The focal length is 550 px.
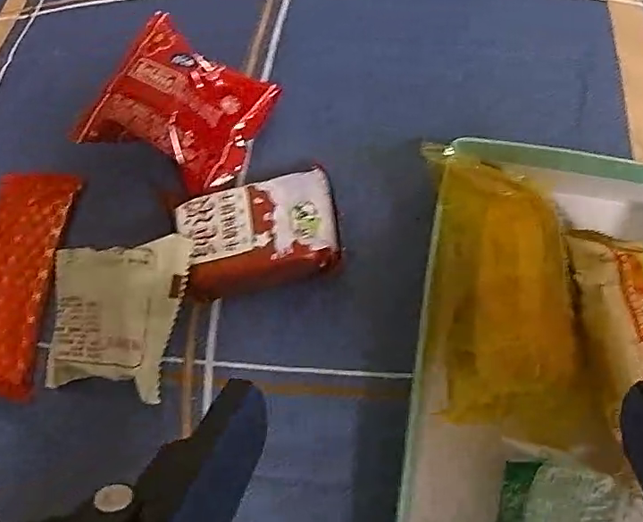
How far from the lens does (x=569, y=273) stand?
180 millimetres

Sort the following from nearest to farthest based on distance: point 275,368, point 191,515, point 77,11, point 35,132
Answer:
1. point 191,515
2. point 275,368
3. point 35,132
4. point 77,11

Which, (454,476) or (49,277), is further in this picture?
(49,277)

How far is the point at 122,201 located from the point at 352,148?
119 mm

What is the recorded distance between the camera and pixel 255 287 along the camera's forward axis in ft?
0.767

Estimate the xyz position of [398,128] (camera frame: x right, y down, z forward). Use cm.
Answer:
(3.6, -6.4, 25.9)

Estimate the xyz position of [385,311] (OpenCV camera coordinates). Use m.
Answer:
(0.026, 0.021, 0.229)

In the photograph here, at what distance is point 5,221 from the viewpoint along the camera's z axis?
26.5 centimetres

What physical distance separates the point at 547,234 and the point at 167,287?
14.5 cm

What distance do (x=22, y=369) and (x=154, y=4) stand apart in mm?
232

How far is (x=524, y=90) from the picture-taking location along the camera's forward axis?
0.258 m

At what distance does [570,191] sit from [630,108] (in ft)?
0.235

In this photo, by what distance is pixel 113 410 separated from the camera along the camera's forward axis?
22.9 centimetres

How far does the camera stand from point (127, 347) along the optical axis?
0.671 feet

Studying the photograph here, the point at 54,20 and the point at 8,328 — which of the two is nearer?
the point at 8,328

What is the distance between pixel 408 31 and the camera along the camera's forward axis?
281mm

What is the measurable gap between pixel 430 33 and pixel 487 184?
12.9 cm

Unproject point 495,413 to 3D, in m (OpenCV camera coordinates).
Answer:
(0.057, 0.052, 0.173)

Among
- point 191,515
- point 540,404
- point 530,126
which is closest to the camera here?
point 191,515

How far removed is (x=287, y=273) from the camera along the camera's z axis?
225 mm

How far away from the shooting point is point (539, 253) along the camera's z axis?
18.0cm

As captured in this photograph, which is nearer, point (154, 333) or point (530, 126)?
point (154, 333)

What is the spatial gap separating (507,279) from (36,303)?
215 mm
